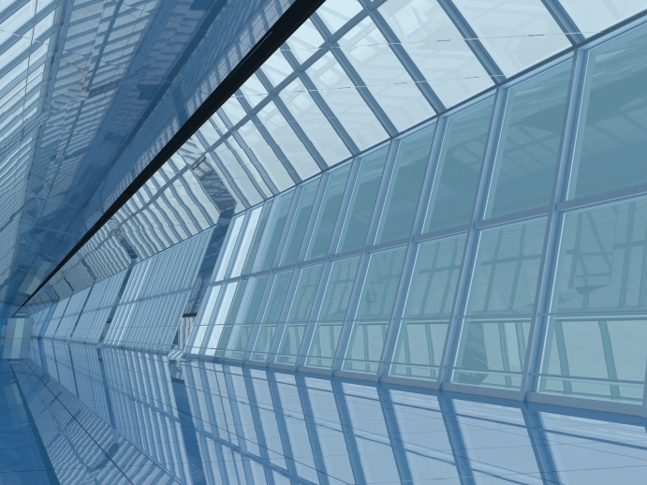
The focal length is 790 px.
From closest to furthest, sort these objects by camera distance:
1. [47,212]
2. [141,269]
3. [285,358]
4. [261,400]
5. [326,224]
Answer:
[261,400], [47,212], [285,358], [326,224], [141,269]

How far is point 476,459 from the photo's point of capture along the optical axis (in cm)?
528

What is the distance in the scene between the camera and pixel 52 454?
5393mm

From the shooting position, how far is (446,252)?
38.4m

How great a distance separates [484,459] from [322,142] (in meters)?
10.6

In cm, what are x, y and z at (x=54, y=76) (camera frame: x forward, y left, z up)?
(1063, 365, 221)

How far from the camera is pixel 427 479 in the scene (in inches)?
179

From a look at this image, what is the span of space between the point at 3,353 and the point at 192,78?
2270 centimetres

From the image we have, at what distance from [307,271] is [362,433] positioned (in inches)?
1193

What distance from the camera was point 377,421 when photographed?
7428 millimetres

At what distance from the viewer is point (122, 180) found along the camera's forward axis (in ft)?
54.3

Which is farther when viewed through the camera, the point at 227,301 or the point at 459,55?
the point at 227,301

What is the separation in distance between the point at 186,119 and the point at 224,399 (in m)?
3.88

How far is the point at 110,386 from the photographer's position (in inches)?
473

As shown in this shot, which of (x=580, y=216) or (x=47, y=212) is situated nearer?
(x=47, y=212)

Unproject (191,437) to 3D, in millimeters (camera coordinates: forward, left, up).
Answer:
(6260, 939, -1331)

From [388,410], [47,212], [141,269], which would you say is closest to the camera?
[388,410]

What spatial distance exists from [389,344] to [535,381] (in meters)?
4.04

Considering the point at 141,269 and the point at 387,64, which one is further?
the point at 141,269

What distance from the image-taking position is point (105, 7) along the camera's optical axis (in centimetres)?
798

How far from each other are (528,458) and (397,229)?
1274 inches

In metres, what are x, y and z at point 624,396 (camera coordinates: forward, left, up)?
(43.91, -15.44, -7.58)

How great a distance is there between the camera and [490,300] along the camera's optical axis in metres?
39.4
